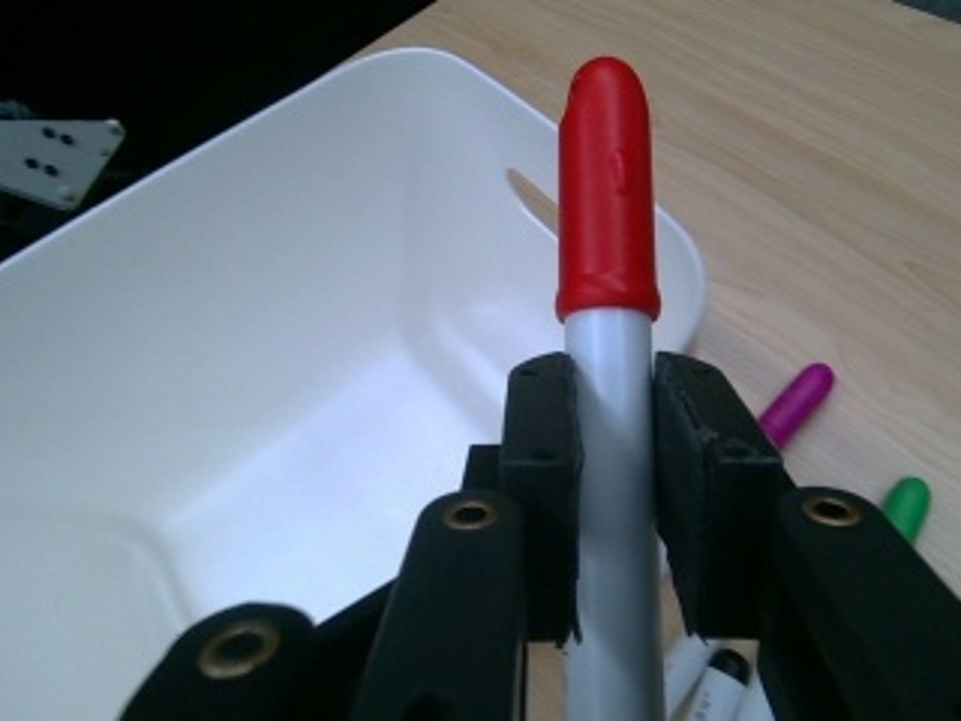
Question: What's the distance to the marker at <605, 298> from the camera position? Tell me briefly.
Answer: Roughly 10.0 cm.

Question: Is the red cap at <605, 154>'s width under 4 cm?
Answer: yes

